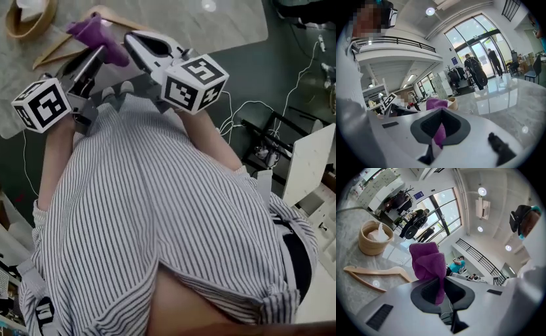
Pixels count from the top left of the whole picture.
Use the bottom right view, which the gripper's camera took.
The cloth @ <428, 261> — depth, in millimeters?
91 millimeters
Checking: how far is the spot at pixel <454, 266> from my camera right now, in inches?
72.9 inches
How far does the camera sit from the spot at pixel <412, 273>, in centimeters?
30.8 centimeters
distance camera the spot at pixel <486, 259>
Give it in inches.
139.7 inches
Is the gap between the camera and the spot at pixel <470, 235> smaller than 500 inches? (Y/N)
Y
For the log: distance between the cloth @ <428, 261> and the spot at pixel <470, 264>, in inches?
205.5 inches
